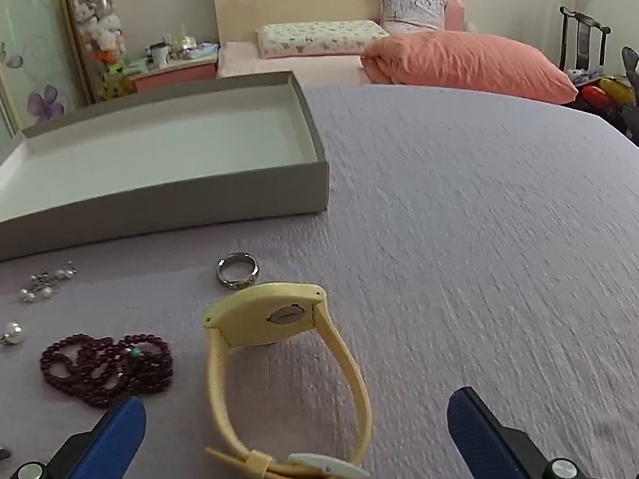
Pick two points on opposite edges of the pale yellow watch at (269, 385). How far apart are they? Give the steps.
Physical size ≈ 5.4 cm
Edges: (208, 387), (364, 384)
Apparent size = √((364 - 208)² + (387 - 384)²) = 156 px
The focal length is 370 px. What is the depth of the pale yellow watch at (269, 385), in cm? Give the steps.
Distance from the camera = focal length · physical size / apparent size = 370 · 5.4 / 156 = 12.8 cm
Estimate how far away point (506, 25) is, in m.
1.741
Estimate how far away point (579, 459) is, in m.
0.109
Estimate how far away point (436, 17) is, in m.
1.587
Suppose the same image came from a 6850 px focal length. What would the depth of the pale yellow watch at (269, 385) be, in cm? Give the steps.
Distance from the camera = focal length · physical size / apparent size = 6850 · 5.4 / 156 = 237.1 cm
